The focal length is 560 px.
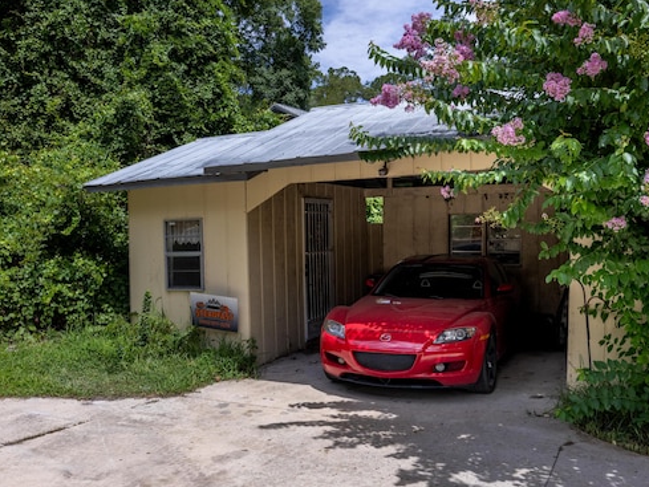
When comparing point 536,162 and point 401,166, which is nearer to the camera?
point 536,162

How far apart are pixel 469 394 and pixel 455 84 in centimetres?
325

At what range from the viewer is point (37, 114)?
14.0 meters

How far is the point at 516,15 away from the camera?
4.14 metres

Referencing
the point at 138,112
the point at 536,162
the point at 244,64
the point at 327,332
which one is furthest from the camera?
the point at 244,64

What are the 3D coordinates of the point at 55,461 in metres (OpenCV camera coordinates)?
(-2.07, 1.68, 4.43)

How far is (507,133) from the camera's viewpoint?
3704mm

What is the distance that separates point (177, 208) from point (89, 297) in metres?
2.25

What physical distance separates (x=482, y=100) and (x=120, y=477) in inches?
156

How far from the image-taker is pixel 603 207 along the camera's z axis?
3670 millimetres

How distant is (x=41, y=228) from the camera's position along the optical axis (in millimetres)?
8805

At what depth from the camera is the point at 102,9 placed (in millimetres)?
14670

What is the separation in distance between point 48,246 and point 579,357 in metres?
7.94

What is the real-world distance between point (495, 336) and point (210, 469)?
3.45m

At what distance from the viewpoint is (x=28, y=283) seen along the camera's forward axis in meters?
8.51

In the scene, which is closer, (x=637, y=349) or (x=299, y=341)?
(x=637, y=349)

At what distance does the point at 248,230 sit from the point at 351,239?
3.10 metres

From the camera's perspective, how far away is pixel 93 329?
8465mm

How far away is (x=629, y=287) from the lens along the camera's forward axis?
4014 millimetres

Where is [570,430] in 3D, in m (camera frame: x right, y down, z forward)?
(2.11, 1.60, 4.74)

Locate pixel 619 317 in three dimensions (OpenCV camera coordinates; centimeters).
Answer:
(242, 61, 452)

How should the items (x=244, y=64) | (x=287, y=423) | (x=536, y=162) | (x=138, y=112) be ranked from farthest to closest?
(x=244, y=64), (x=138, y=112), (x=287, y=423), (x=536, y=162)
